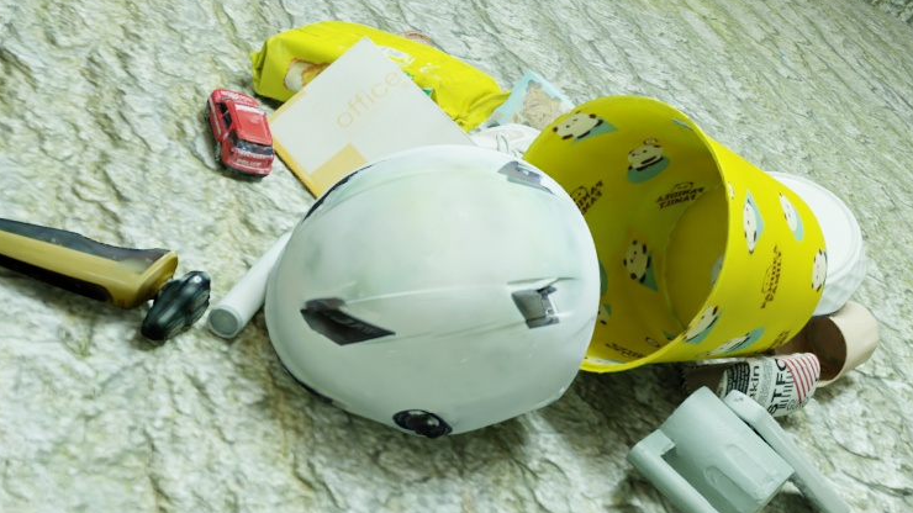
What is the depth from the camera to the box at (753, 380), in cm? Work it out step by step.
Edge pixels: (687, 383), (819, 372)
Actual size across the view ~ 13.0 cm
Size in pixels = sqrt((819 - 687)**2 + (383 - 372)**2) = 132 px
Focal length ~ 1130 px
Distance = focal length * actual size / size in pixels = 1130 * 13.0 / 132 = 111.3 cm
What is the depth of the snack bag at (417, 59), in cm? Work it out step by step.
Edge pixels: (252, 54), (510, 94)
Actual size across the view ~ 27.5 cm
Size in pixels = sqrt((510 - 252)**2 + (94 - 54)**2) = 261 px
Distance = focal length * actual size / size in pixels = 1130 * 27.5 / 261 = 119.1 cm
